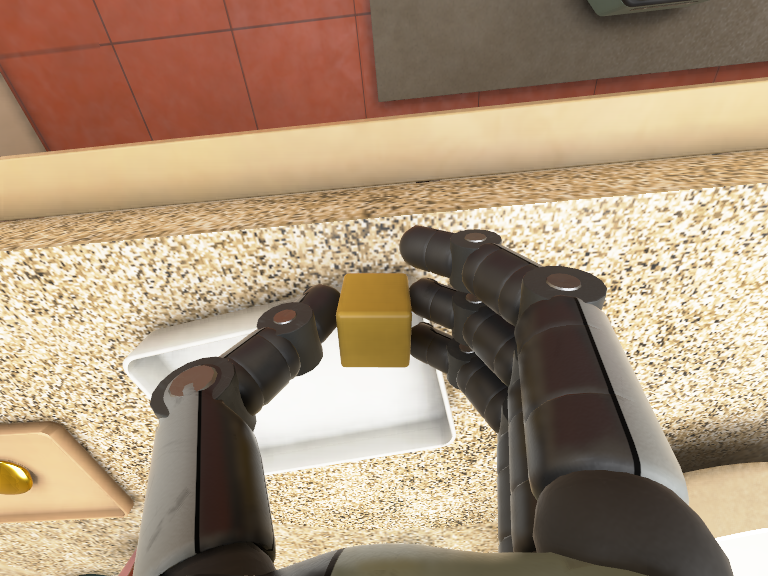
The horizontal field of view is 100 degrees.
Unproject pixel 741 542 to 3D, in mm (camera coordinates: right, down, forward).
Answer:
(468, 333, 422)

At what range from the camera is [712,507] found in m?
0.266

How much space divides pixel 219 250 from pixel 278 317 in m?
0.137

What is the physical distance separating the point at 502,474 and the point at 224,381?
0.262 feet

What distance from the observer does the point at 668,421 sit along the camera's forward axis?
1.033 feet

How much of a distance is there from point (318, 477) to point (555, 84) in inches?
44.00

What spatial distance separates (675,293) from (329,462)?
1.017 feet

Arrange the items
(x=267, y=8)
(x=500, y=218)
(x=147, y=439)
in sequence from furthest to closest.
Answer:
(x=267, y=8)
(x=147, y=439)
(x=500, y=218)

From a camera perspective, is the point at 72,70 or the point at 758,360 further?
the point at 72,70

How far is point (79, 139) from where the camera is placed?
38.82 inches

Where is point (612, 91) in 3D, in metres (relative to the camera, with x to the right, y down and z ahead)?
(0.656, -0.564, 0.926)

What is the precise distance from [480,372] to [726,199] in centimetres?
21.9

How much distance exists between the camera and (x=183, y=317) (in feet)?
0.816

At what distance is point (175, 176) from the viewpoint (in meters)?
0.272

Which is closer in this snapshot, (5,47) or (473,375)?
(473,375)

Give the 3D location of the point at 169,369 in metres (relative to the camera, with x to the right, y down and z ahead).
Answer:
(-0.176, 0.067, 0.265)

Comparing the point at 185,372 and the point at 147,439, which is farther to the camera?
the point at 147,439

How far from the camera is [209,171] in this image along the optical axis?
0.270 metres

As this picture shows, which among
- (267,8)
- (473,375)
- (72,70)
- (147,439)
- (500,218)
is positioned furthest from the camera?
(72,70)

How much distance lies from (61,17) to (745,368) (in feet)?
4.901

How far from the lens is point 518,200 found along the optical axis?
0.209 m

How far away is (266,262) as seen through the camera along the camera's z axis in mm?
225

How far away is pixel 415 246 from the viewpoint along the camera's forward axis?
0.369 feet
